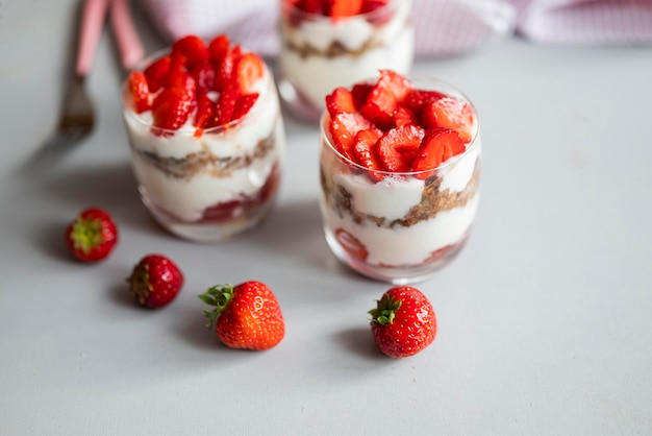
Width across the glass rim located at (408, 173), please. (in cm) Use a full sentence.
Answer:
The glass rim located at (408, 173) measures 7.3 cm across.
Do you know how wide the whole strawberry located at (245, 315) is? (in cm) Use a full sentence.
Answer:
The physical width of the whole strawberry located at (245, 315) comes out to 3.3 cm.
Can the hand, opened 17 cm, get around the glass of dessert located at (399, 174)? Yes or no?
Answer:
yes
Find the distance between the whole strawberry located at (245, 315) and the camera. (in cm) Use a full sentence.
Answer:
The distance between the lens and the whole strawberry located at (245, 315) is 53.8 cm.
